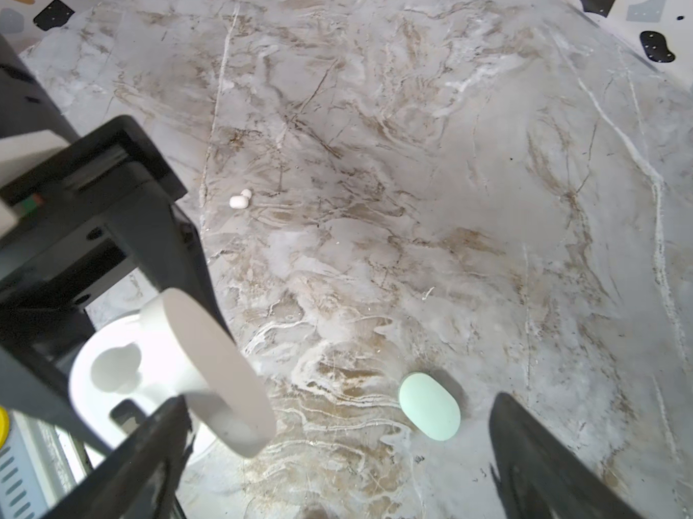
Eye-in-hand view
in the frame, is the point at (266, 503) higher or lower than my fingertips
Lower.

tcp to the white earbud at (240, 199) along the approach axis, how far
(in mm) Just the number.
312

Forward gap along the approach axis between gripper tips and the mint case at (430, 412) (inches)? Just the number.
6

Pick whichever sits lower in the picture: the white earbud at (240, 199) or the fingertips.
The fingertips.

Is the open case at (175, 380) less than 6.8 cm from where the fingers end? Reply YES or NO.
YES.

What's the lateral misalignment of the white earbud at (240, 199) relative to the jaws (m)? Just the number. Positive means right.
-0.11

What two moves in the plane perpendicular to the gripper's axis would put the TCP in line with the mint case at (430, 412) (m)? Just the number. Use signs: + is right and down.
0.08, 0.20

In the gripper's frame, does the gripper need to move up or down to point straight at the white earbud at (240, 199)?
down

